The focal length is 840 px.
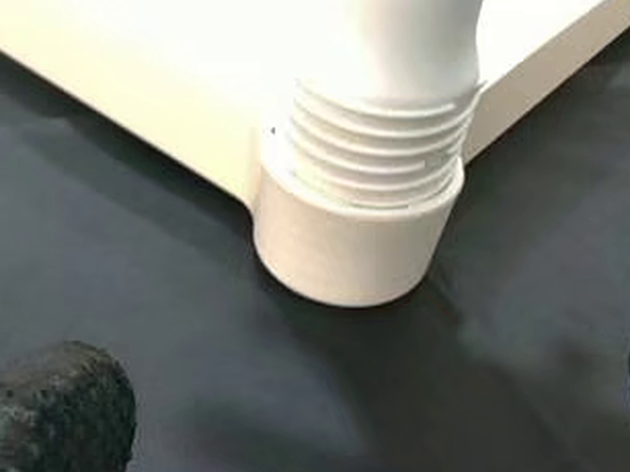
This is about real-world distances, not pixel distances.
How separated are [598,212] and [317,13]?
0.427ft

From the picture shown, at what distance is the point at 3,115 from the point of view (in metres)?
0.26

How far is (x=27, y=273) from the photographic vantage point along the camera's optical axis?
21.1 cm

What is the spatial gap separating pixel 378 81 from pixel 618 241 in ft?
0.39

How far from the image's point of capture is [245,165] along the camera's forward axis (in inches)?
9.11

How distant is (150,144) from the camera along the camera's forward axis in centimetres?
25.7

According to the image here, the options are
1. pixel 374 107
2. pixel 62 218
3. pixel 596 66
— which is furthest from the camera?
pixel 596 66

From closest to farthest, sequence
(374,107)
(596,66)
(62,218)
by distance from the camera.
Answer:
(374,107) < (62,218) < (596,66)

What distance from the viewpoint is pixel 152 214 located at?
9.24 inches

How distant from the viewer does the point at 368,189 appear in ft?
0.64

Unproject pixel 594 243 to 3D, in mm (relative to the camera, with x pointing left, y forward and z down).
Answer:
(-86, 257, 2)

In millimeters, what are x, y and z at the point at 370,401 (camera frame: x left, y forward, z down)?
(-13, 200, 40)

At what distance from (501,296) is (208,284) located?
8.1 centimetres

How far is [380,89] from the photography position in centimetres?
18.1

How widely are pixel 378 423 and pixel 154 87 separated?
0.11 m

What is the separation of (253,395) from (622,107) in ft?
0.67

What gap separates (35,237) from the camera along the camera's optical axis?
220 mm

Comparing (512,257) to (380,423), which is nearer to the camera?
(380,423)

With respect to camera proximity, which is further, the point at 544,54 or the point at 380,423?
the point at 544,54

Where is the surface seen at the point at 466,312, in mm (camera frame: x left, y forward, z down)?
(-41, 226, 21)

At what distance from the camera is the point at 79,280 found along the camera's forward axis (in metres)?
0.21

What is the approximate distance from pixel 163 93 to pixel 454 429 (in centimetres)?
12.2

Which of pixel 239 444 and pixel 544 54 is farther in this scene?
pixel 544 54
